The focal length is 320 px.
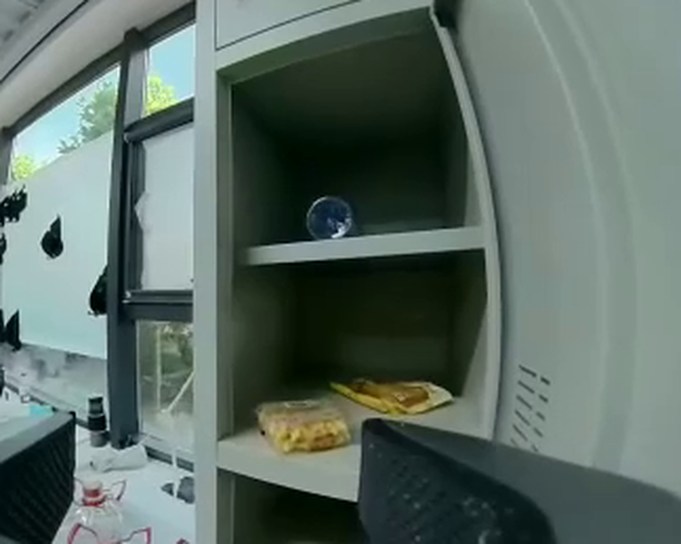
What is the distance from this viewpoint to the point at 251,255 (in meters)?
0.353

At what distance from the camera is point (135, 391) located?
1.158 meters

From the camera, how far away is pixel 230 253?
31.9 cm

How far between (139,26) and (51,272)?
1.537 metres

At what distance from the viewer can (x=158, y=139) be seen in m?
1.191

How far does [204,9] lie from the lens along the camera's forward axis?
320 millimetres

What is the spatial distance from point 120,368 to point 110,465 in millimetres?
415

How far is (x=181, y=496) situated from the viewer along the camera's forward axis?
0.850 meters

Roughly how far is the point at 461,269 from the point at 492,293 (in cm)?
26.0

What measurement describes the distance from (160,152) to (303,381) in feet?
3.938

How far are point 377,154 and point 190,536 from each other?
0.992m

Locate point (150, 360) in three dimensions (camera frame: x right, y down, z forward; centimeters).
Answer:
(-79.2, 39.8, 116.8)

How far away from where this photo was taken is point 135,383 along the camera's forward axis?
116.2 cm

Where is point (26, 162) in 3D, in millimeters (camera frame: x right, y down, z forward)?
(-2228, -857, 1489)

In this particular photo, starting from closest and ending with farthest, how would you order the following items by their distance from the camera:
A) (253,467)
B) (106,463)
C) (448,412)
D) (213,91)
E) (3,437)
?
(3,437) < (253,467) < (213,91) < (448,412) < (106,463)

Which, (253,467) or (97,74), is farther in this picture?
(97,74)

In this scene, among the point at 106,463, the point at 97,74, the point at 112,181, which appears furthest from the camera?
the point at 97,74

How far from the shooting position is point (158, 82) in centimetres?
124.3

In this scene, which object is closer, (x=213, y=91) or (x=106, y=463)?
(x=213, y=91)

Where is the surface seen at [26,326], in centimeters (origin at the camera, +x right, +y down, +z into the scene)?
(-198.0, 38.9, 136.3)

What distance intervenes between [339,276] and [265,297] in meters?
0.234

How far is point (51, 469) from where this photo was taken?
0.046 m
